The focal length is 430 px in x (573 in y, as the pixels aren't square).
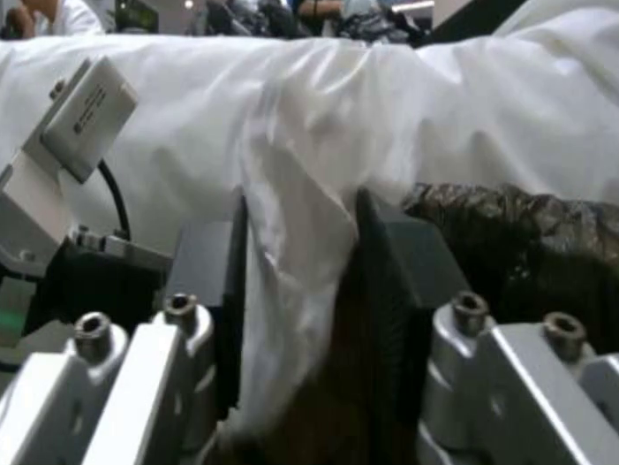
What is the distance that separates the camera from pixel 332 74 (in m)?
0.26

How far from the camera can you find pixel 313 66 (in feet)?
0.84

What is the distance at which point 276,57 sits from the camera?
26.0 cm

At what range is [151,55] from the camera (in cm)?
24.6

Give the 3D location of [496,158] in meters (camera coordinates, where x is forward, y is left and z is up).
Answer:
(0.241, -0.101, 0.030)

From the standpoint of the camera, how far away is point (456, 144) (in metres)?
0.24

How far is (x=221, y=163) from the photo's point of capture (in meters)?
0.24

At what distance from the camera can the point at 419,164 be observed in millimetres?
244

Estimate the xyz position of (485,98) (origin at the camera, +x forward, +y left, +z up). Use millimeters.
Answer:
(251, -99, 58)

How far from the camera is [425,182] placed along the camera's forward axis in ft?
0.79

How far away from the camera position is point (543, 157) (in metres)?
0.24
